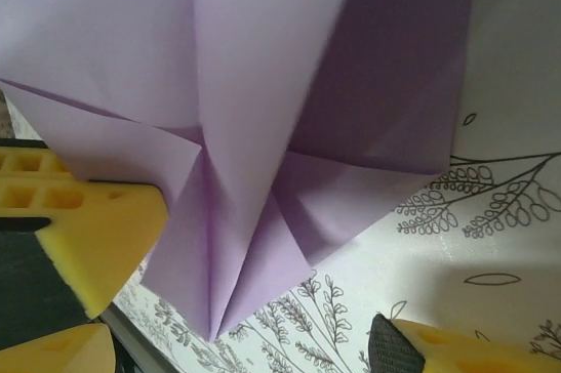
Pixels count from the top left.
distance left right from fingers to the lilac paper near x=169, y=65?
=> 19 mm left
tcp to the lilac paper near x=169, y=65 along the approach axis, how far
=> ~38 mm
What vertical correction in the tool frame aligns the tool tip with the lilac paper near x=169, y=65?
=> 57 mm up
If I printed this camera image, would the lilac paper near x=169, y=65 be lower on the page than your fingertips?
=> no
